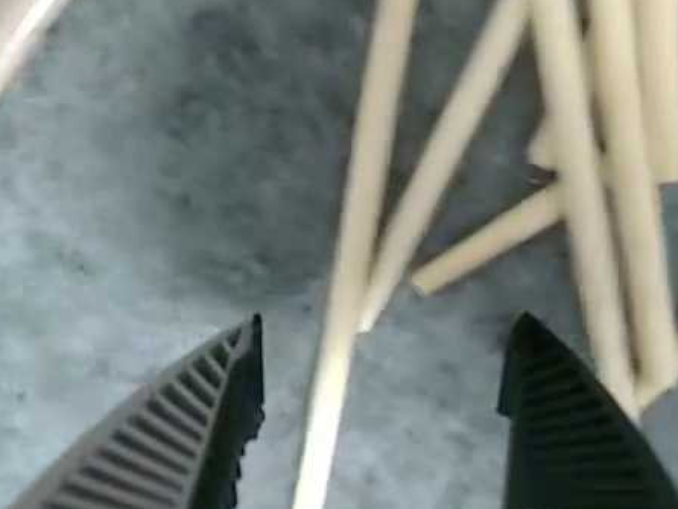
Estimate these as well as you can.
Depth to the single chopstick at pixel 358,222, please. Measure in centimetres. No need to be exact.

13 cm.

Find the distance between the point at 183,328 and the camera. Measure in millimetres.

149 mm.

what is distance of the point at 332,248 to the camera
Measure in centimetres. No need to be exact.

14 cm.

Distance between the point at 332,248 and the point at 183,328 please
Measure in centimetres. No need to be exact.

4 cm.

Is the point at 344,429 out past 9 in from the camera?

No.

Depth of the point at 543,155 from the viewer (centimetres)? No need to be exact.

13 cm.

